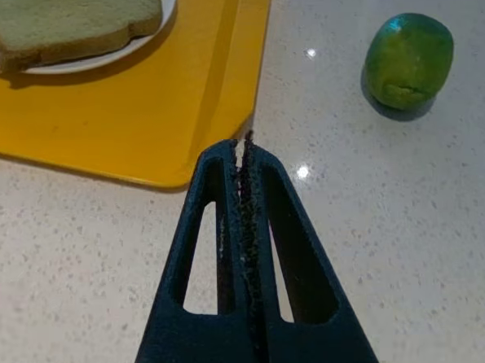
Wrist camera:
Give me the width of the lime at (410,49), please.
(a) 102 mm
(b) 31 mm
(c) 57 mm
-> c
